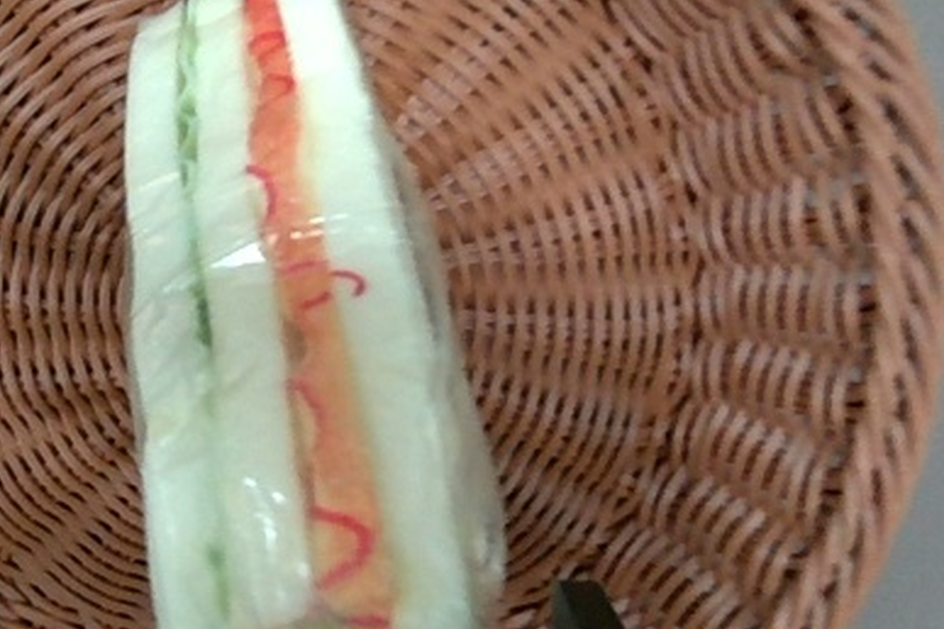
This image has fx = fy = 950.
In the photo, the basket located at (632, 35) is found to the right of the gripper.
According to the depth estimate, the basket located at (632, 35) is 22.2 centimetres from the camera.
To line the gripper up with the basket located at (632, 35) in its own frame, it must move 10.2 centimetres up.
